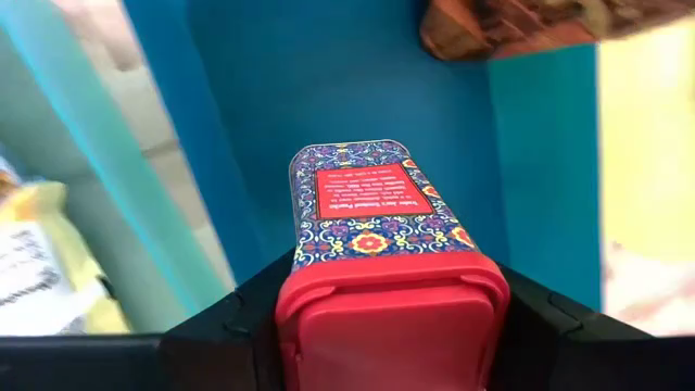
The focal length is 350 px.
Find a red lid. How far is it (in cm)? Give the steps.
Position in the image: (389, 319)
Endpoints: (277, 320), (501, 320)
Size in the image = 501 − 277 = 224 px
Actual size ≈ 4.3 cm
Distance from the camera = focal length × actual size ÷ size in the image = 350 × 4.3 ÷ 224 = 6.7 cm
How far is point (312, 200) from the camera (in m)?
0.090
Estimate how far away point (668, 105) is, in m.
0.263
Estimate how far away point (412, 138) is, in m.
0.216
